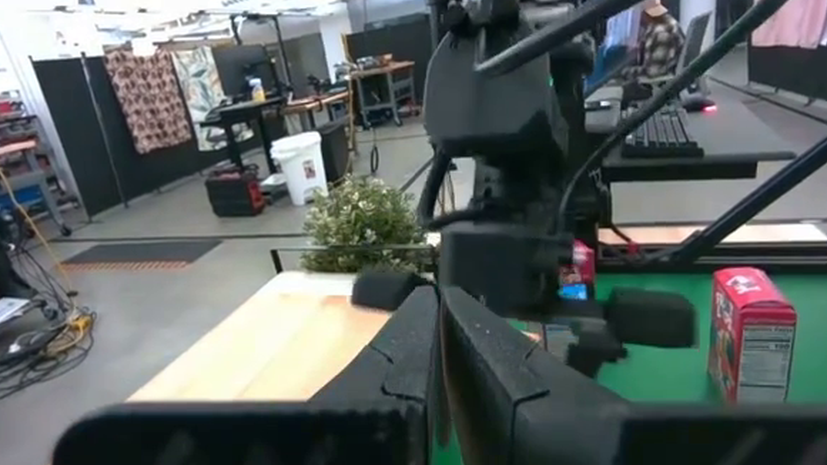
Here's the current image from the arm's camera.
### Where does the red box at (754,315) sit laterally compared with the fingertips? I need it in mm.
293 mm right

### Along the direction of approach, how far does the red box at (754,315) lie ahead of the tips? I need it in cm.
24.3 cm

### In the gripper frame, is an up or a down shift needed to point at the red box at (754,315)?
down

